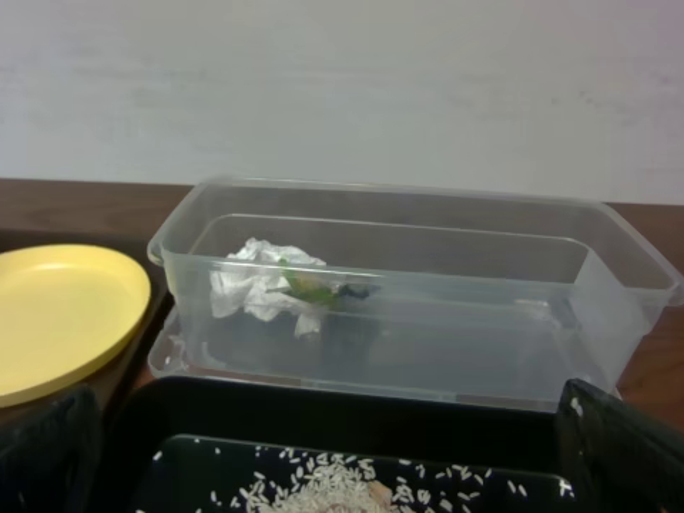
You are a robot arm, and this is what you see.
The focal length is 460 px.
Q: Give the 3D distance separating the point at column 218, row 24 and the point at column 211, row 61.
A: The distance is about 4.1 cm.
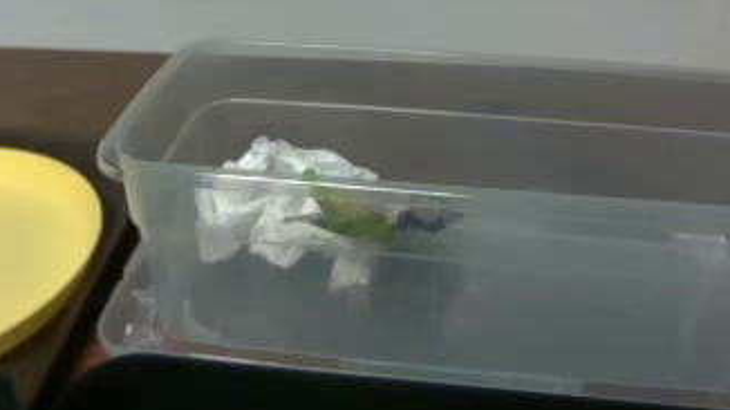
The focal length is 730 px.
Q: Give the 3D distance separating the point at column 90, row 388 and the point at column 115, row 117.
A: The distance is about 29.0 cm.
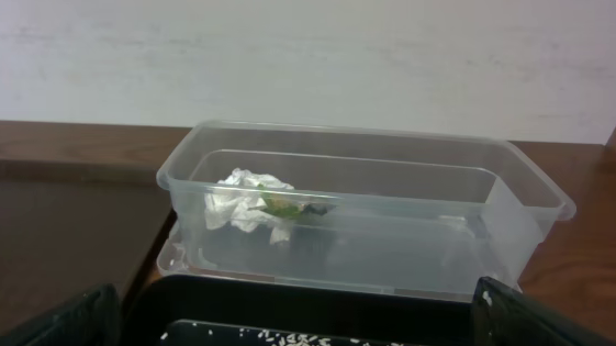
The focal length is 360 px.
Q: Give the 3D distance separating the point at column 2, row 215 and the point at column 295, row 337.
A: The distance is about 34.5 cm.
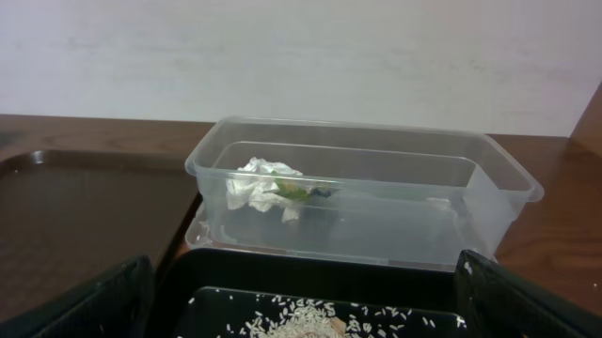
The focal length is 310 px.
Q: Give the 3D distance separating the point at column 101, row 110 and the point at column 599, row 160.
A: The distance is about 93.2 cm.
